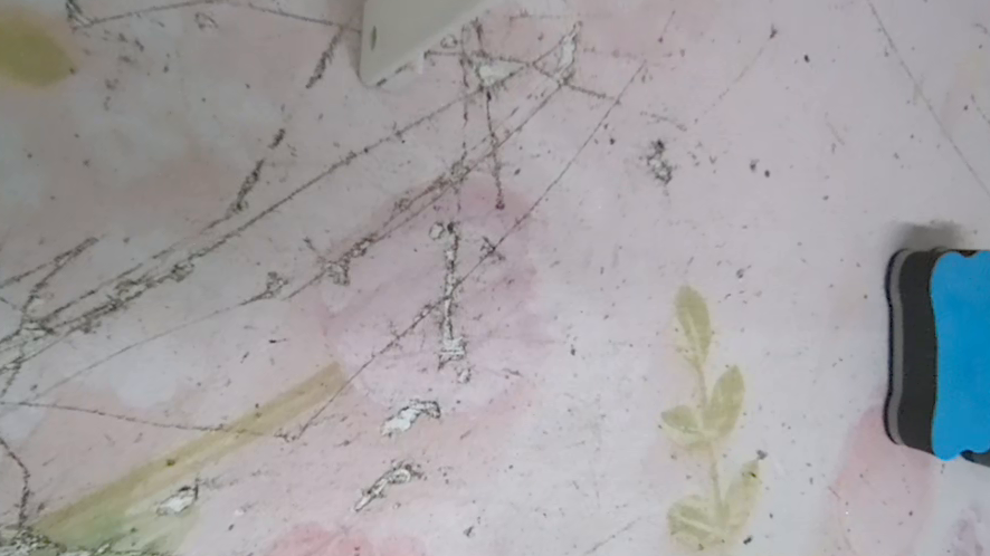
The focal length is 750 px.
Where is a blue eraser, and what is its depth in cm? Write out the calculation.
Position in the image: (964, 276)
Opposite edges: (969, 253), (969, 451)
Span in pixels = 451 − 253 = 198 px
Physical span ≈ 6.9 cm
Distance = focal length × physical span / span in pixels = 750 × 6.9 / 198 = 26.1 cm
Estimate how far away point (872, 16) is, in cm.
27.4
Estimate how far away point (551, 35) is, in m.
0.23
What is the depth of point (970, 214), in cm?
30.0
